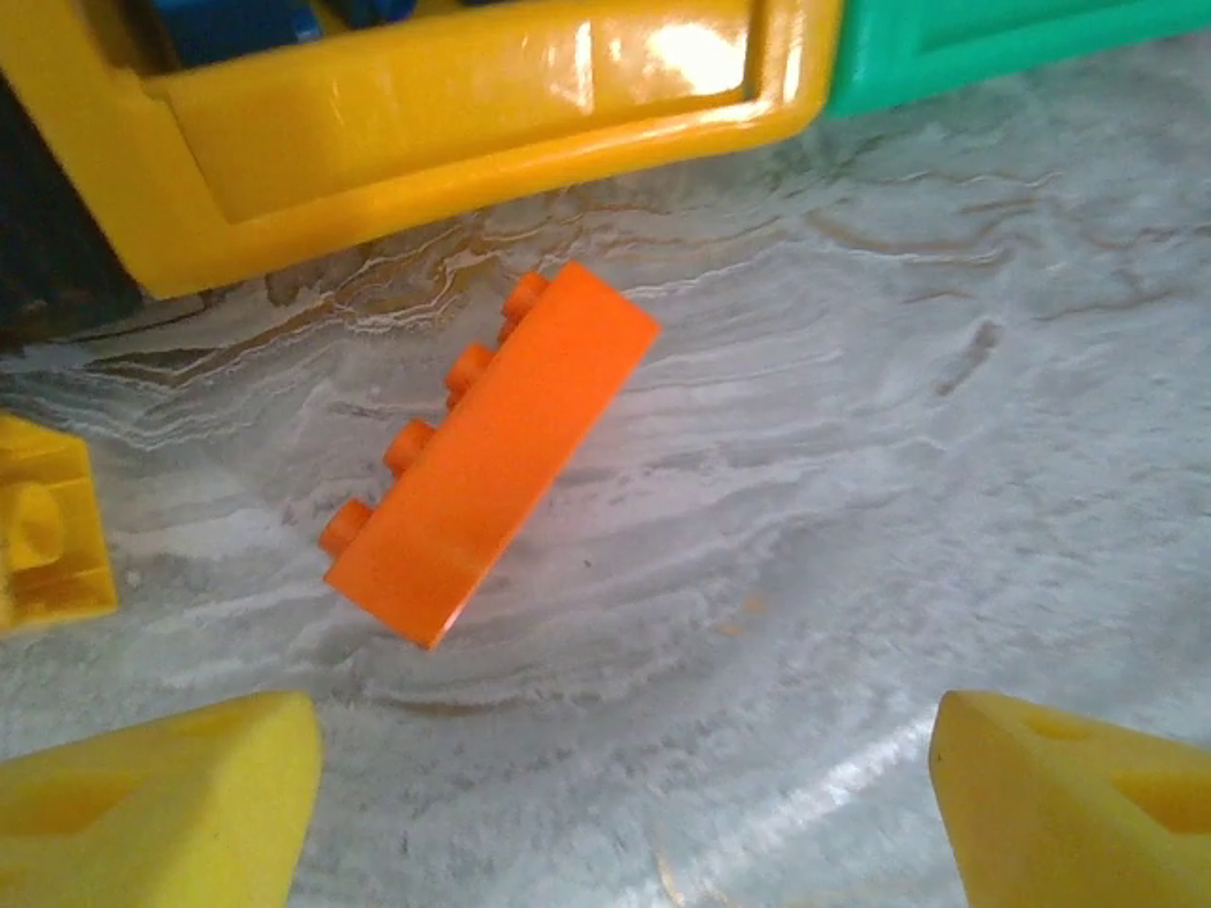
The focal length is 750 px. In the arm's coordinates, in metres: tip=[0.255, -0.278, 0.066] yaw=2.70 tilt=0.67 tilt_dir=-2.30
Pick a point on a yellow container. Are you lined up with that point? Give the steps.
Yellow container: at (262, 161)
Where the gripper would land if lowered straight down: (567, 687)
Offset right in the image ≈ -0.051 m
Offset up in the image ≈ 0.077 m
Image right, in the arm's axes = (cos(yaw), sin(yaw)) = (cos(2.70), sin(2.70)) = (-0.904, 0.427)
Image up, in the arm's axes = (-sin(yaw), cos(yaw)) = (-0.427, -0.904)
Move = offset right · image right + offset up · image up = -0.051 · (-0.904, 0.427) + 0.077 · (-0.427, -0.904) = (0.013, -0.091) m
Goal = tip + move = (0.255, -0.278) + (0.013, -0.091) = (0.268, -0.369) m
Length of the move = √(0.013² + (-0.091)²) = 0.092 m
Lined up (within 0.02 m)? 0.092 ≥ 0.02, so no
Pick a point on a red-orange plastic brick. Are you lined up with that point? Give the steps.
Red-orange plastic brick: at (413, 557)
Where the gripper would land if lowered straight down: (567, 687)
Offset right in the image ≈ -0.028 m
Offset up in the image ≈ 0.022 m
Image right, in the arm's axes = (cos(yaw), sin(yaw)) = (cos(2.70), sin(2.70)) = (-0.904, 0.427)
Image up, in the arm's axes = (-sin(yaw), cos(yaw)) = (-0.427, -0.904)
Move = offset right · image right + offset up · image up = -0.028 · (-0.904, 0.427) + 0.022 · (-0.427, -0.904) = (0.016, -0.032) m
Goal = tip + move = (0.255, -0.278) + (0.016, -0.032) = (0.271, -0.310) m
Length of the move = √(0.016² + (-0.032)²) = 0.036 m
Lined up (within 0.02 m)? 0.036 ≥ 0.02, so no
